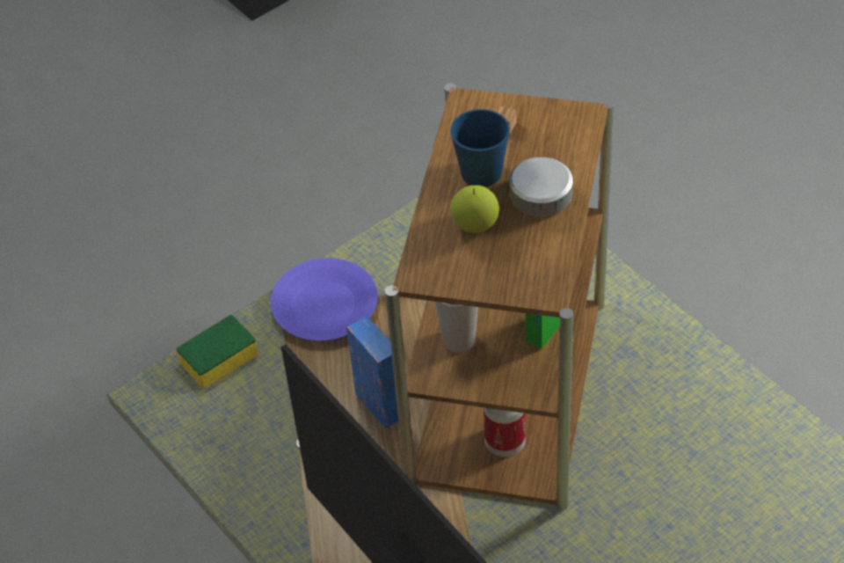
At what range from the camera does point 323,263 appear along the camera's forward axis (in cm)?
278.9

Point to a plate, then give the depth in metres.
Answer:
(323,298), 2.756 metres

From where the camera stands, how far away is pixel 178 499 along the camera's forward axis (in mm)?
3277

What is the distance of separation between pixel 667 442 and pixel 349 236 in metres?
1.33

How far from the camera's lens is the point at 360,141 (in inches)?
153.50

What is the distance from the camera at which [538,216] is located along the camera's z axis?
224.3 cm

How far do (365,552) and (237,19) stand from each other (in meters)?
2.18

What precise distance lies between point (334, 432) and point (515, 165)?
0.46 m

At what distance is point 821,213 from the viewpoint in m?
3.68

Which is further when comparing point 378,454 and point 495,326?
point 495,326

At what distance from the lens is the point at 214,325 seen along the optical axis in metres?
2.68

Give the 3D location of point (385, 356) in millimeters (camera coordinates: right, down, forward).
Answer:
(-54, 111, 2463)

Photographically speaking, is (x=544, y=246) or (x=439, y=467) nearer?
(x=544, y=246)

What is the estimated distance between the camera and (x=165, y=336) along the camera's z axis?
11.637ft

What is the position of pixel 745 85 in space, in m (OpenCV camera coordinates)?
(0.767, -0.464, 3.953)

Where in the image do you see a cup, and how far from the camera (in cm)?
(480,145), 230.1 cm

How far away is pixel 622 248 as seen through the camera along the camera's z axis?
3641 mm

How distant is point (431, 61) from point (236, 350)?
159.0cm

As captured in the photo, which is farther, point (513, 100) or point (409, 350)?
point (409, 350)
